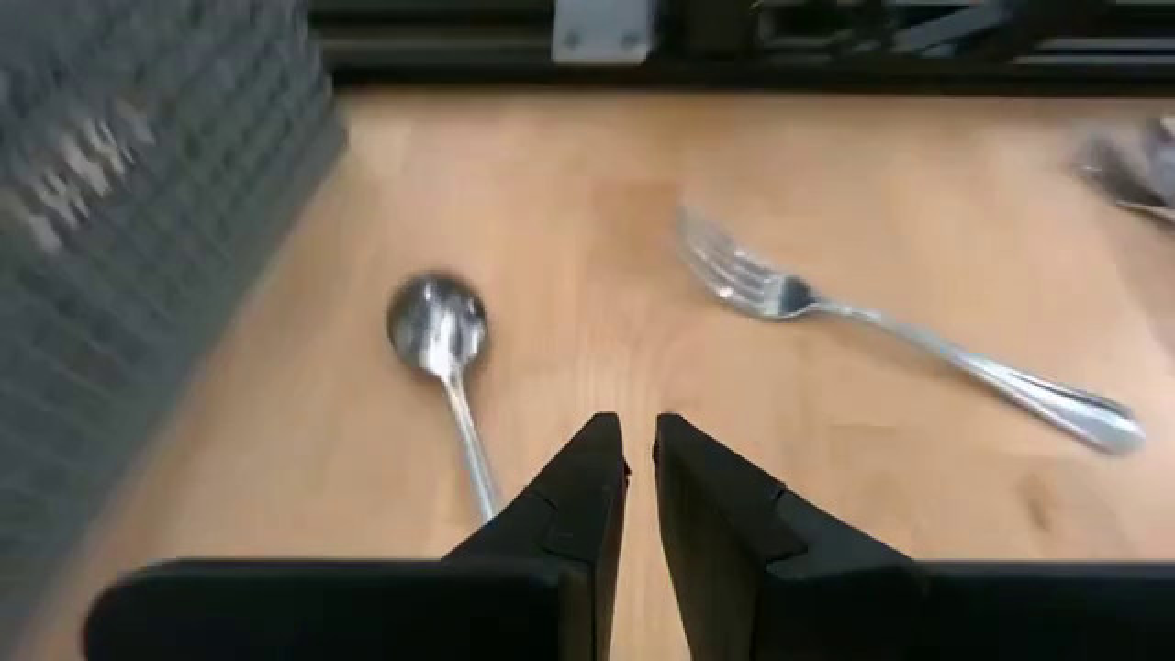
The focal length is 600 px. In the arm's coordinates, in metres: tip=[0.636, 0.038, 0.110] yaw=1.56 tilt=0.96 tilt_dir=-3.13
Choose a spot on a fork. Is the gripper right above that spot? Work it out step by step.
Fork: at (882, 329)
Going straight down, the gripper lands at: (635, 576)
Error right in the image ≈ 0.103 m
Error up in the image ≈ 0.094 m
Image right, in the arm's axes = (cos(yaw), sin(yaw)) = (cos(1.56), sin(1.56)) = (0.011, 1.000)
Image up, in the arm's axes = (-sin(yaw), cos(yaw)) = (-1.000, 0.011)
Move = error right × image right + error up × image up = 0.103 × (0.011, 1.000) + 0.094 × (-1.000, 0.011) = (-0.093, 0.104) m
Target = tip + move = (0.636, 0.038) + (-0.093, 0.104) = (0.543, 0.142) m
Distance to move = √((-0.093)² + 0.104²) = 0.140 m
Lined up (within 0.02 m)? 0.140 ≥ 0.02, so no
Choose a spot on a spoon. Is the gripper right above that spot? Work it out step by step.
Spoon: at (447, 358)
Going straight down, the gripper lands at: (635, 576)
Error right in the image ≈ -0.072 m
Error up in the image ≈ 0.081 m
Image right, in the arm's axes = (cos(yaw), sin(yaw)) = (cos(1.56), sin(1.56)) = (0.011, 1.000)
Image up, in the arm's axes = (-sin(yaw), cos(yaw)) = (-1.000, 0.011)
Move = error right × image right + error up × image up = -0.072 × (0.011, 1.000) + 0.081 × (-1.000, 0.011) = (-0.082, -0.071) m
Target = tip + move = (0.636, 0.038) + (-0.082, -0.071) = (0.554, -0.033) m
Distance to move = √((-0.082)² + (-0.071)²) = 0.108 m
Lined up (within 0.02 m)? 0.108 ≥ 0.02, so no
